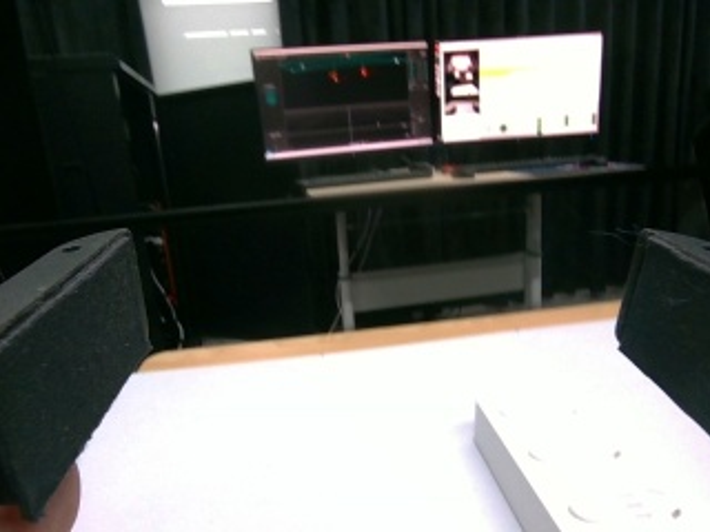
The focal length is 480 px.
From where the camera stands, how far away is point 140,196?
149.2cm

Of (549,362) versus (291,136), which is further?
(291,136)

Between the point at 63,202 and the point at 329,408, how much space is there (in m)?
1.341

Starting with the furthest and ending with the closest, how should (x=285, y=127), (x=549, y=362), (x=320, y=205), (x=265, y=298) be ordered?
(x=265, y=298) → (x=285, y=127) → (x=320, y=205) → (x=549, y=362)

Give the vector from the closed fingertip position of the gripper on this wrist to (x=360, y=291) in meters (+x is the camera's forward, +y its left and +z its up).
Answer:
(1.878, -0.014, -0.103)

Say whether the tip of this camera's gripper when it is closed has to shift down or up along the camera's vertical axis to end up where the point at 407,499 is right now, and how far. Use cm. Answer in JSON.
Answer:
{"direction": "down", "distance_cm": 13.3}

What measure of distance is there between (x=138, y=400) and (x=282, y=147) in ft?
4.590

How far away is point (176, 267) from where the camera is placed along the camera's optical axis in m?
2.102

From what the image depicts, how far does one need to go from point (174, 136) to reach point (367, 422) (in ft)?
6.387

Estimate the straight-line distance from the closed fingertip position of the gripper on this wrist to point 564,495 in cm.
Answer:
18.5

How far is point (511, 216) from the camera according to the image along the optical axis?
7.707 ft

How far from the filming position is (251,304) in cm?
214.5

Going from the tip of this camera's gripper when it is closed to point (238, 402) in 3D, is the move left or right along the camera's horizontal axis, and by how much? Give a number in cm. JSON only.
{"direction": "left", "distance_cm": 10.7}

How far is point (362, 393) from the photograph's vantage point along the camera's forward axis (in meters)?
0.406

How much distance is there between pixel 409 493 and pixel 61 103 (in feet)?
4.855

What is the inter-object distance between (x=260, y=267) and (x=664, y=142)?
2.142 meters

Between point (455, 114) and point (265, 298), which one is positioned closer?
point (455, 114)

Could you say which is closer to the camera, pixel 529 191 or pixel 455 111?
pixel 529 191

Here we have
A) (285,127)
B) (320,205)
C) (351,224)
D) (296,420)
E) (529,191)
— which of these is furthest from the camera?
(351,224)

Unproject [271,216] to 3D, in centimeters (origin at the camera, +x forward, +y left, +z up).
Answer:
(118.6, 20.6, 12.3)

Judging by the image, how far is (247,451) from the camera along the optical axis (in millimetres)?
335

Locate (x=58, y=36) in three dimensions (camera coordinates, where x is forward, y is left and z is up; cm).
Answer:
(216.1, 135.6, 105.1)

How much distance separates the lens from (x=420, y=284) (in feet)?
6.597

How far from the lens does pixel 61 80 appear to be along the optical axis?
4.350ft

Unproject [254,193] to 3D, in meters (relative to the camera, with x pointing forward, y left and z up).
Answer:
(2.050, 0.432, 0.308)

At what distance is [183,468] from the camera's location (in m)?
0.319

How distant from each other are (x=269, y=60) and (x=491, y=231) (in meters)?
1.310
